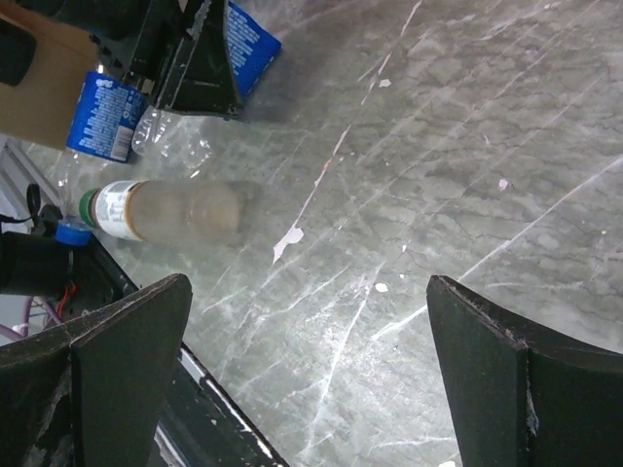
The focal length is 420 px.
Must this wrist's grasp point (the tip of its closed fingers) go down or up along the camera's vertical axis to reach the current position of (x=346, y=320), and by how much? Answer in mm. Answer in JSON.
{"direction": "down", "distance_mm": 39}

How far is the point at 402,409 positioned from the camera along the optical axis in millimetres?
245

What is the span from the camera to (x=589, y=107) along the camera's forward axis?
0.22 m

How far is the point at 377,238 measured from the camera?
0.28 metres

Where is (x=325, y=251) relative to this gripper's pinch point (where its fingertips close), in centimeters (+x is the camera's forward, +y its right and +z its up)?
(14.5, 1.1, 0.5)

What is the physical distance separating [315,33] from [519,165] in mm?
198

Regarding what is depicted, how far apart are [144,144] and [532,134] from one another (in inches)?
14.38

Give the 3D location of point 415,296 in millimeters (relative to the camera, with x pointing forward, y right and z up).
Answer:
(253, 63, -38)

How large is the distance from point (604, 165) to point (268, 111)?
0.24 m

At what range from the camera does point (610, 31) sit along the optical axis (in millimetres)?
221

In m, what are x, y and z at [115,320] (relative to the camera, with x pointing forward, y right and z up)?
(0.100, -0.046, -0.020)

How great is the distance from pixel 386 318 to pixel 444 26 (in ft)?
0.64

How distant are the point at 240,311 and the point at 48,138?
0.31 metres

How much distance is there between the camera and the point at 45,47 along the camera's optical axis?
1.345ft

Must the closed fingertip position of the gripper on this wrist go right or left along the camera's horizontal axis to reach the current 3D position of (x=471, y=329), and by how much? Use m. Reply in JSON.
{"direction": "right", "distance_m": 0.040}

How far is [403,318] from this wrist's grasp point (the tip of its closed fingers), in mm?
125

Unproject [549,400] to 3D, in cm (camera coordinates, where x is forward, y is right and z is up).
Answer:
(6.8, 3.9, -2.7)

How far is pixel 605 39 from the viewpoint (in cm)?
22.1

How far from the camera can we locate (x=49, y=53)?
414 millimetres

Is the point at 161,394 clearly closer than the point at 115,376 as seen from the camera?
No

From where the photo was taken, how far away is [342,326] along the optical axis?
27.7cm

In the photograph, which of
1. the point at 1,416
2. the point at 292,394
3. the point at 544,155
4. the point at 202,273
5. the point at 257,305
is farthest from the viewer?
the point at 202,273

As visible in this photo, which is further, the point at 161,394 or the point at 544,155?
the point at 544,155

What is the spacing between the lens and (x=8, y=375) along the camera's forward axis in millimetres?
66

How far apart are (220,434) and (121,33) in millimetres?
282

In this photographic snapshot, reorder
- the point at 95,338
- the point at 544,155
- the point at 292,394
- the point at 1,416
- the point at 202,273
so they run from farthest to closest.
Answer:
the point at 202,273 > the point at 292,394 > the point at 544,155 > the point at 95,338 > the point at 1,416

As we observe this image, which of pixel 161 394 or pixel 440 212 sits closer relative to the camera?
pixel 161 394
